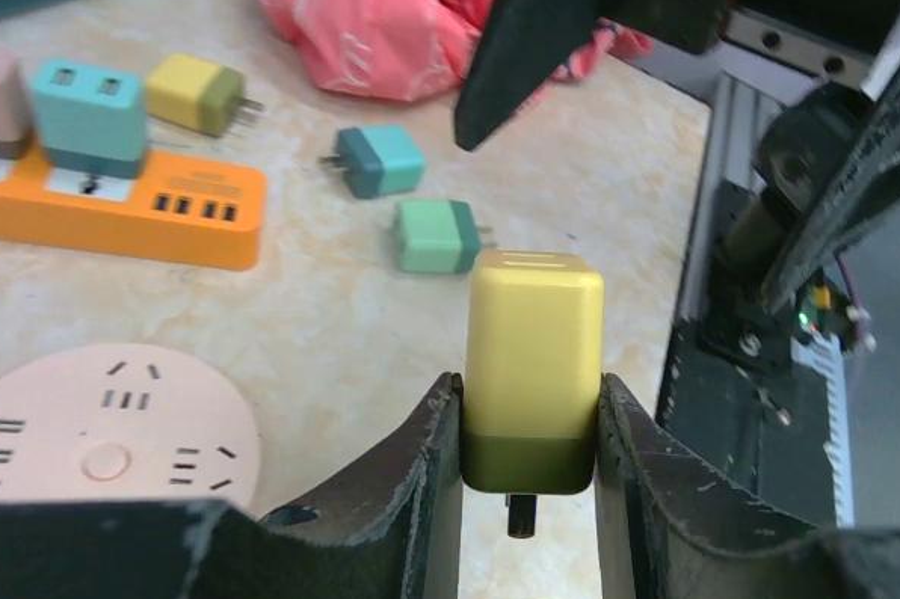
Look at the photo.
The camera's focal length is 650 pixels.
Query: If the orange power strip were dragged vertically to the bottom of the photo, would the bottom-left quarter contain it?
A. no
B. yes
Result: B.
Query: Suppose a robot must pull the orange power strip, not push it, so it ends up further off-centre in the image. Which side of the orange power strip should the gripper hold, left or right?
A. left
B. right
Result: A.
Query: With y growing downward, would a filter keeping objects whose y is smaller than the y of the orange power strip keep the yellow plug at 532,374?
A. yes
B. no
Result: B.
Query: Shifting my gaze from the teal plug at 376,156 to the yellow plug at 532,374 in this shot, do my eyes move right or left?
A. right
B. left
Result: A.
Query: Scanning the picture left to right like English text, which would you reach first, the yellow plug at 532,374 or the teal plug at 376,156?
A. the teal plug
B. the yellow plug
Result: A.
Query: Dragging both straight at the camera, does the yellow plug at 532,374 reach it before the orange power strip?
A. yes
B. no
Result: A.
